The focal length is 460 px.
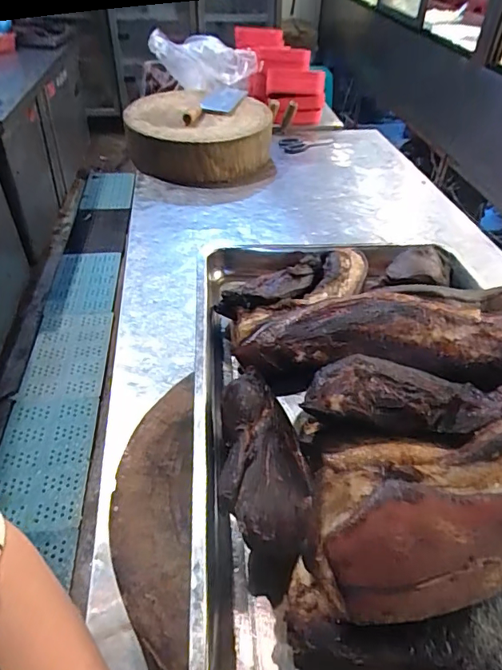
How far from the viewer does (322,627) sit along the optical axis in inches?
12.20

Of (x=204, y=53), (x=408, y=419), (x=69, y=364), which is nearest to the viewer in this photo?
(x=408, y=419)

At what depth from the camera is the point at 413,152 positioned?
2462 millimetres

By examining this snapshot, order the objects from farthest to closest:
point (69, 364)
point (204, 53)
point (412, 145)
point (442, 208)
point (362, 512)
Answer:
point (412, 145), point (69, 364), point (204, 53), point (442, 208), point (362, 512)

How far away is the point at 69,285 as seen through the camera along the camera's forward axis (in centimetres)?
218.0

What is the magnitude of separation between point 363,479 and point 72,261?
2152mm

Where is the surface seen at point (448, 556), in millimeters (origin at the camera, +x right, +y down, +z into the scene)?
(121, 136, 285)

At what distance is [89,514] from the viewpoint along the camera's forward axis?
1.39 metres

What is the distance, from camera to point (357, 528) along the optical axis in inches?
11.57

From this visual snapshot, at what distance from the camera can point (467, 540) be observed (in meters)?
0.29

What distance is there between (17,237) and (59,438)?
28.83 inches

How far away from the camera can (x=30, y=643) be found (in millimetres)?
280

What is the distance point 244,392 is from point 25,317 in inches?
70.09

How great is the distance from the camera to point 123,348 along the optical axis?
735 mm

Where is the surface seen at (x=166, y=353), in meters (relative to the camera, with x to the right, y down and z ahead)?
(-0.135, 0.030, 0.742)

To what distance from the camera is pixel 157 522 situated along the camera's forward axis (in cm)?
41.2

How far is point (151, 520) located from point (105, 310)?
173.9 cm

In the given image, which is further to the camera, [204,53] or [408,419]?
[204,53]

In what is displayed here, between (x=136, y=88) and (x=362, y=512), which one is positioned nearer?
(x=362, y=512)

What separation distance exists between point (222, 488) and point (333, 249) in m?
0.43

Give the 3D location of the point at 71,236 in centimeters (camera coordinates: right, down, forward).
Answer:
(-90.1, -49.5, 232.8)

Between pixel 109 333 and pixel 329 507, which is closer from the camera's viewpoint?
pixel 329 507

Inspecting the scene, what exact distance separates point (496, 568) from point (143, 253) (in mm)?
814
